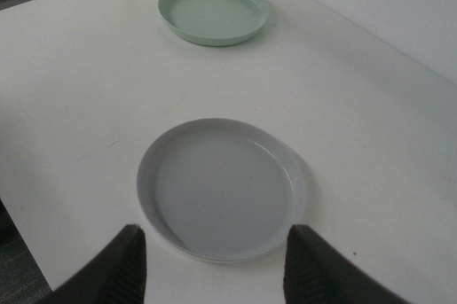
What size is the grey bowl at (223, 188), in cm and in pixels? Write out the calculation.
Real size ≈ 18.7 cm
Edges: (137, 190), (306, 190)
Size in the image = 306 - 137 = 169 px
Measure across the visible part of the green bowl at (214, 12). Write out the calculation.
Real size ≈ 17.4 cm
Edges: (161, 15), (270, 15)
Size in the image = 270 - 161 = 109 px
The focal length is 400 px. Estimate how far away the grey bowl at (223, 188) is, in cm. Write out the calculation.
Distance from the camera = focal length · real size / size in the image = 400 · 18.7 / 169 = 44.3 cm
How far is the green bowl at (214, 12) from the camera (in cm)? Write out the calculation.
Distance from the camera = focal length · real size / size in the image = 400 · 17.4 / 109 = 63.9 cm
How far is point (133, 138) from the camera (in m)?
0.51
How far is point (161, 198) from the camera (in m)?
0.45
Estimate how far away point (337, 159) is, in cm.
49.2
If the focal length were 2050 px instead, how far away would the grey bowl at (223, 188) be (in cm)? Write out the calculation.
Distance from the camera = focal length · real size / size in the image = 2050 · 18.7 / 169 = 226.8 cm
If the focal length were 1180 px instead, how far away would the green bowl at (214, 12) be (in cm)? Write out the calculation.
Distance from the camera = focal length · real size / size in the image = 1180 · 17.4 / 109 = 188.4 cm
